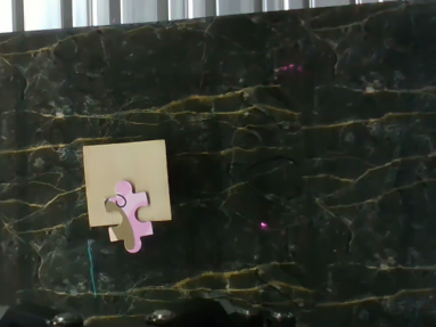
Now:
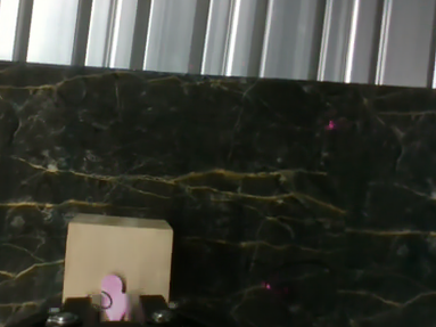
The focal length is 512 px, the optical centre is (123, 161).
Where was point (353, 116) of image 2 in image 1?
[295, 36]
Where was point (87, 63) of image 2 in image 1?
[74, 24]
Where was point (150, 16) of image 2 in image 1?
out of view
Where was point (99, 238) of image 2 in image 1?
[108, 155]
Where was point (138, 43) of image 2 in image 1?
[114, 2]
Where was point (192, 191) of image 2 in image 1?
[176, 116]
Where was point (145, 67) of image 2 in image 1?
[122, 21]
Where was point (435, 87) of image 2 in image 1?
[357, 2]
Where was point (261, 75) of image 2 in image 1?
[217, 14]
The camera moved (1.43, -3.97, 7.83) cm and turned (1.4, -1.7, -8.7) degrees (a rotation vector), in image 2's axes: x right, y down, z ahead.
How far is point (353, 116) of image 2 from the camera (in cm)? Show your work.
Same point in image 1: (295, 36)
Lens distortion: small
With the camera's turn undone = (295, 36) rotated by (-1.4, 1.7, 8.7) degrees = (327, 77)
Parallax in y = 77 − 116 = -39 px
Pixels from centre = 77 − 161 = -84 px
Depth = (focal length × move down − pixels from centre × move ahead) / parallax = (512 × (-3.97) − (-84) × 7.83) / (-39) = (-2032.64 − (-657.72)) / (-39) = -1374.92 / (-39) = 35.3 cm
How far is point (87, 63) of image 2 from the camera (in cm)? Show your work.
Same point in image 1: (74, 24)
Lens distortion: small
With the camera's turn undone = (74, 24) rotated by (-1.4, 1.7, 8.7) degrees = (110, 33)
Parallax in y = 33 − 63 = -30 px
Pixels from centre = 33 − 161 = -128 px
Depth = (focal length × move down − pixels from centre × move ahead) / parallax = (512 × (-3.97) − (-128) × 7.83) / (-30) = (-2032.64 − (-1002.24)) / (-30) = -1030.4 / (-30) = 34.3 cm
